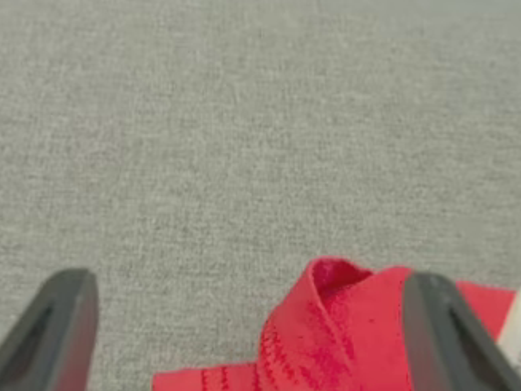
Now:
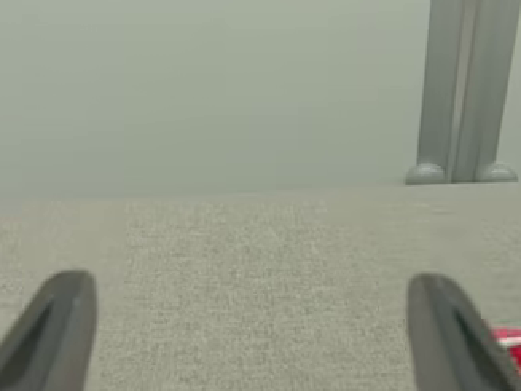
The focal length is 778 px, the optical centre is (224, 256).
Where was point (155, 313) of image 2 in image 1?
[140, 99]
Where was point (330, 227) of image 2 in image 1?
[364, 18]
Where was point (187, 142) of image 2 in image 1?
out of view
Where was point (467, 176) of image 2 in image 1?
out of view
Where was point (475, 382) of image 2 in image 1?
on the gripper
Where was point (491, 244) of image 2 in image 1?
out of view
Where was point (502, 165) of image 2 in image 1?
out of view
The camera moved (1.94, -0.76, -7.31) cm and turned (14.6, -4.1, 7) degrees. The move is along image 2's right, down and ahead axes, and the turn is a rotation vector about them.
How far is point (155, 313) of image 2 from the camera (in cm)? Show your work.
Match in image 1: (140, 99)
Lens distortion: small
Corrected for the turn = (140, 99) rotated by (-14.6, 4.1, -7) degrees = (191, 307)
Parallax in x = 191 - 155 = 36 px
Pixels from centre = 191 - 224 = -33 px
Depth = (focal length · move right - pixels from centre · move ahead) / parallax = (778 · 1.94 - (-33) · (-7.31)) / 36 = (1509.32 - 241.23) / 36 = 1268.09 / 36 = 35.2 cm
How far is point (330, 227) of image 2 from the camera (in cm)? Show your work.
Match in image 1: (364, 18)
Lens distortion: small
Corrected for the turn = (364, 18) rotated by (-14.6, 4.1, -7) degrees = (397, 203)
Parallax in x = 397 - 330 = 67 px
Pixels from centre = 397 - 224 = 173 px
Depth = (focal length · move right - pixels from centre · move ahead) / parallax = (778 · 1.94 - 173 · (-7.31)) / 67 = (1509.32 - (-1264.63)) / 67 = 2773.95 / 67 = 41.4 cm
